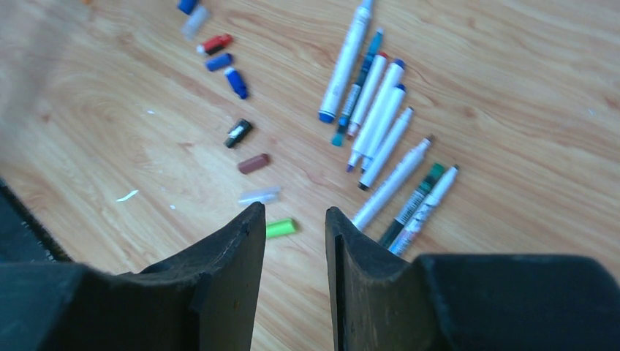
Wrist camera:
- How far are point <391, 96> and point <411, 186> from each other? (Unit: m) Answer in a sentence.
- The straight-line distance between point <391, 96> and point <411, 186> is 0.083m.
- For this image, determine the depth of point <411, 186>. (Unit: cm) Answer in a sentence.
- Point <411, 186> is at a depth of 27.2cm.
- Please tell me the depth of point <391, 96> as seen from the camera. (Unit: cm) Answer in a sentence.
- The camera is separated from point <391, 96> by 28.1cm.
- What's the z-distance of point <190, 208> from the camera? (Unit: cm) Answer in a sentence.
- The distance between the lens and point <190, 208> is 34.5cm.
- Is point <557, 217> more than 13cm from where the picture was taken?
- Yes.
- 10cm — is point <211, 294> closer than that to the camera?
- Yes.
